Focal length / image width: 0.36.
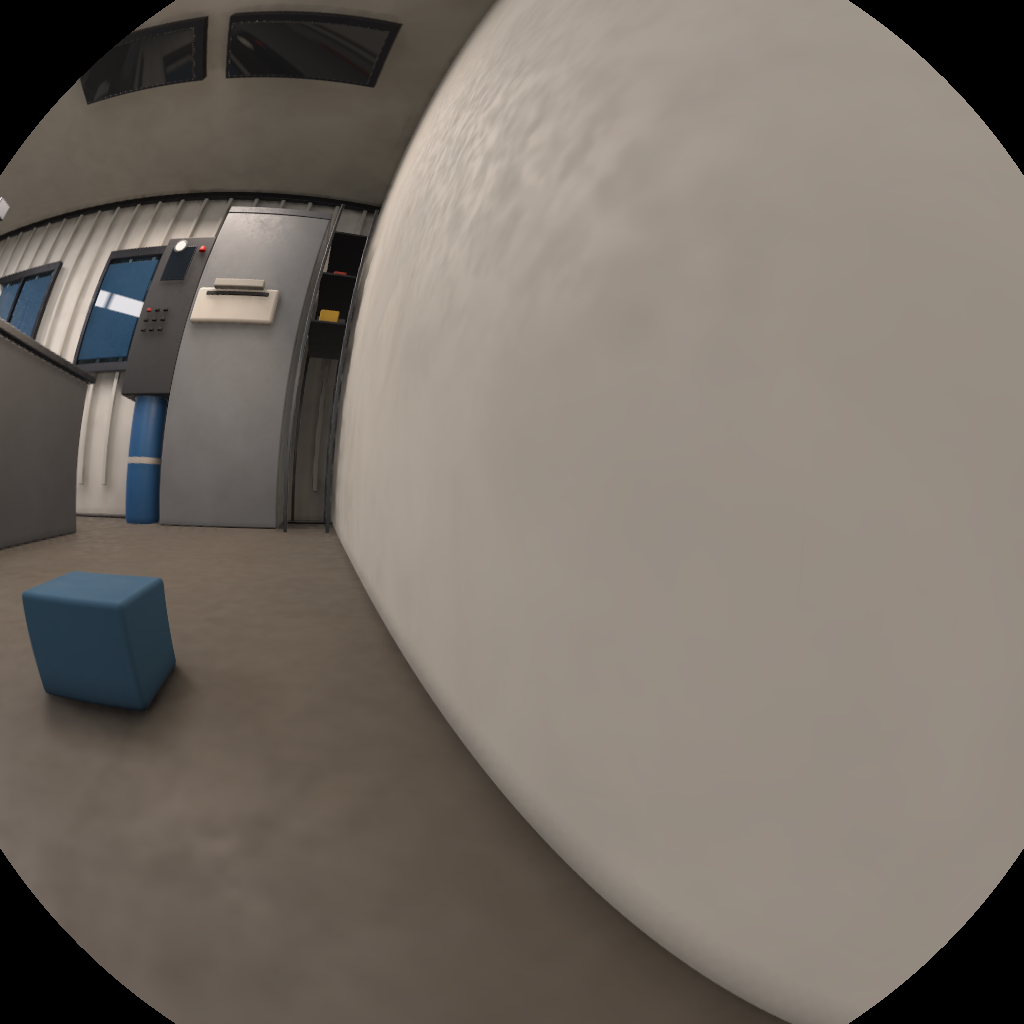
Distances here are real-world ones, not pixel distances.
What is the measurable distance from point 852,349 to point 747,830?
0.179 meters

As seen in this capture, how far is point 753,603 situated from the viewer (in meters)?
0.107

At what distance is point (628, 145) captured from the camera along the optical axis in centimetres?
14.1

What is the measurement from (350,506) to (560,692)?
1.265 metres

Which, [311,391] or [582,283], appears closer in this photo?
[582,283]

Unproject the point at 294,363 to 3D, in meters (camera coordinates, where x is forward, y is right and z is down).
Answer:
(2.150, -1.536, -1.048)

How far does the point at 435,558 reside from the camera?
0.393m

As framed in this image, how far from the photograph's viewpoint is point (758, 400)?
0.348 ft

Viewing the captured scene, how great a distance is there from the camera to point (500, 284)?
11.07 inches

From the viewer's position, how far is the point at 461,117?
0.509m

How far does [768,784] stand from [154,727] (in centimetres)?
50.0

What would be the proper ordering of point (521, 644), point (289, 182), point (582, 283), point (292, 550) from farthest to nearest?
point (289, 182)
point (292, 550)
point (521, 644)
point (582, 283)

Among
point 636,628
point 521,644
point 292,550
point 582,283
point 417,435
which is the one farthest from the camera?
point 292,550

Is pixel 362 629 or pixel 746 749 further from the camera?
pixel 362 629

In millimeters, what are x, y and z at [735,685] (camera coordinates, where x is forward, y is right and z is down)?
(108, 82, 64)

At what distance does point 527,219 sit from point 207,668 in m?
0.649

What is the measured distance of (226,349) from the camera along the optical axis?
68.65 inches

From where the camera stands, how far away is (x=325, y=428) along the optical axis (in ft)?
9.476

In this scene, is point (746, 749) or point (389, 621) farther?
point (389, 621)

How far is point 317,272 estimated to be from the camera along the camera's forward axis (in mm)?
2242

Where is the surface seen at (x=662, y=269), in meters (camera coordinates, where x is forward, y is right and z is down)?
(0.138, 0.071, -0.114)

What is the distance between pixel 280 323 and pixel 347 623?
2312mm

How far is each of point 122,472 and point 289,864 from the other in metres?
3.719
